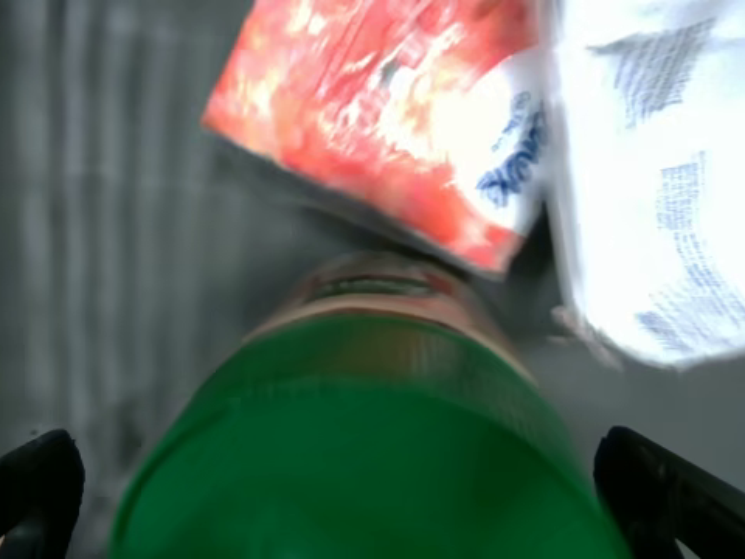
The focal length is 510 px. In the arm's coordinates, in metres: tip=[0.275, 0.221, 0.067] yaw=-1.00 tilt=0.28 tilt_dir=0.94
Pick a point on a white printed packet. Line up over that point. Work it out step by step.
White printed packet: at (683, 83)
Where the gripper would land: (356, 366)
Offset right in the image: about 0.060 m
Offset up in the image: about 0.069 m
Image right, in the arm's axes = (cos(yaw), sin(yaw)) = (cos(-1.00), sin(-1.00)) = (0.540, -0.841)
Image up, in the arm's axes = (-sin(yaw), cos(yaw)) = (0.841, 0.540)
Move = offset right * image right + offset up * image up = 0.060 * (0.540, -0.841) + 0.069 * (0.841, 0.540) = (0.090, -0.013) m
Goal = tip + move = (0.275, 0.221) + (0.090, -0.013) = (0.365, 0.208) m
Distance to move = sqrt(0.090^2 + (-0.013)^2) = 0.091 m
Lined up before the move (within 0.02 m)? 0.091 >= 0.02, so no
